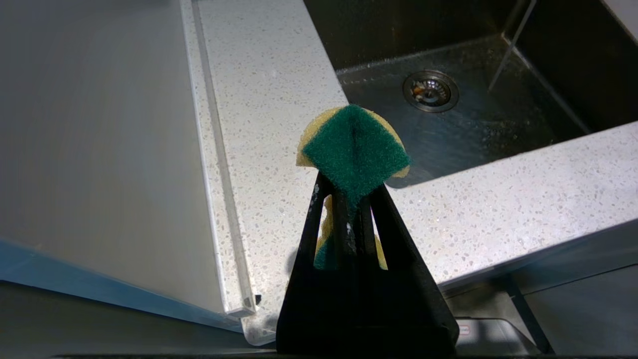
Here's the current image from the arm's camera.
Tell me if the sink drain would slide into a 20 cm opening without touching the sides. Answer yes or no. yes
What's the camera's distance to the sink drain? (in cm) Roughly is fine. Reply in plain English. The distance from the camera to the sink drain comes out to 70 cm.
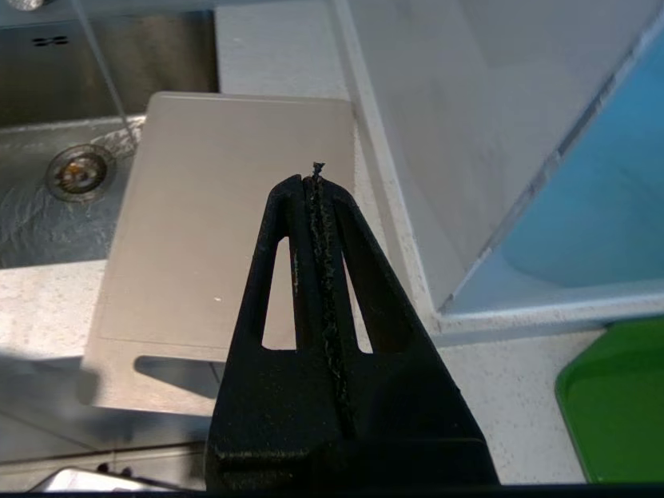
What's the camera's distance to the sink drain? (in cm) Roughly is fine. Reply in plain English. The distance from the camera to the sink drain comes out to 87 cm.
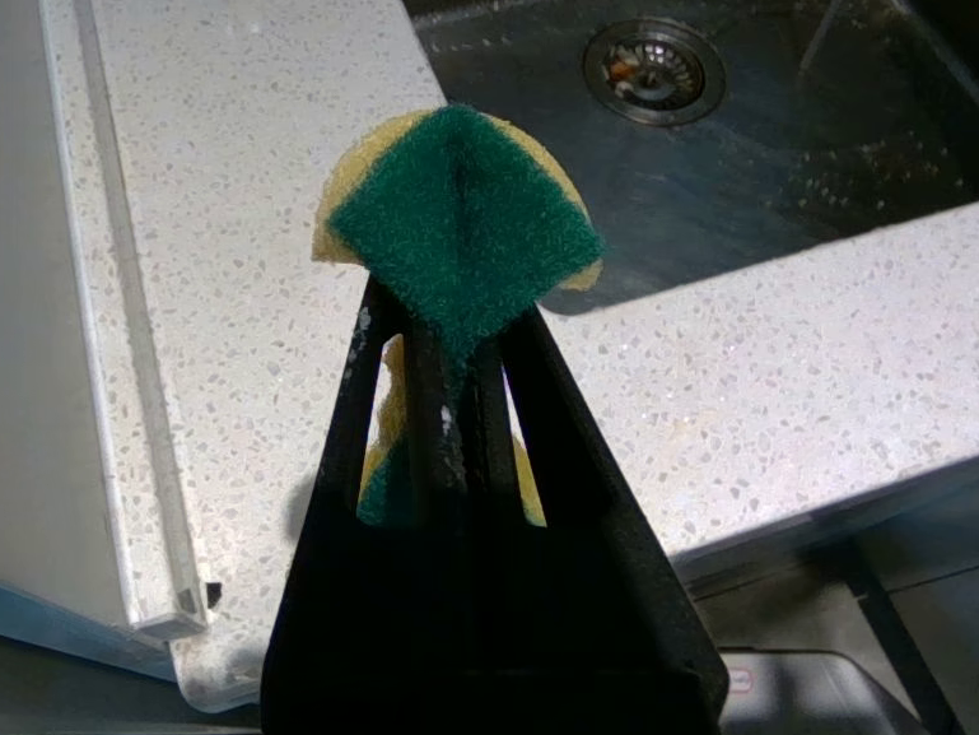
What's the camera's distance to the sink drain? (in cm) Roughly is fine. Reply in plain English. The distance from the camera to the sink drain comes out to 70 cm.
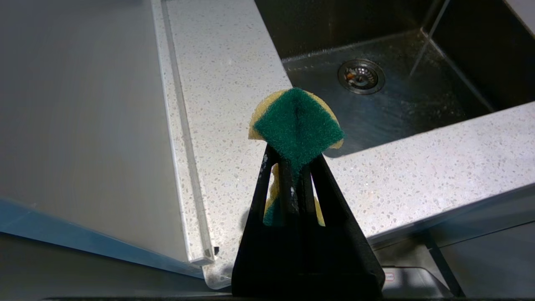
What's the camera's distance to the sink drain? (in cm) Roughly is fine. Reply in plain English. The distance from the camera to the sink drain comes out to 70 cm.
